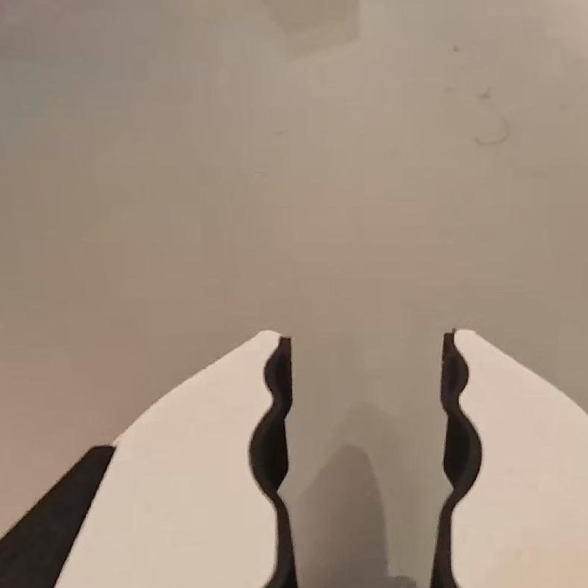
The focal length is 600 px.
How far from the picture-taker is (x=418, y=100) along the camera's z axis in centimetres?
26.8

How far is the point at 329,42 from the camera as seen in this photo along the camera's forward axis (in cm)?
29.2

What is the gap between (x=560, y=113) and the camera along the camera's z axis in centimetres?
26.2

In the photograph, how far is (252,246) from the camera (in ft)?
0.738

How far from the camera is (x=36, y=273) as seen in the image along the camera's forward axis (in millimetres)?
221

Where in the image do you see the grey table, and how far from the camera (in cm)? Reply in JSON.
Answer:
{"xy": [506, 170], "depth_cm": 24.3}

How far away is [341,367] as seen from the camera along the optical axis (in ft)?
0.637
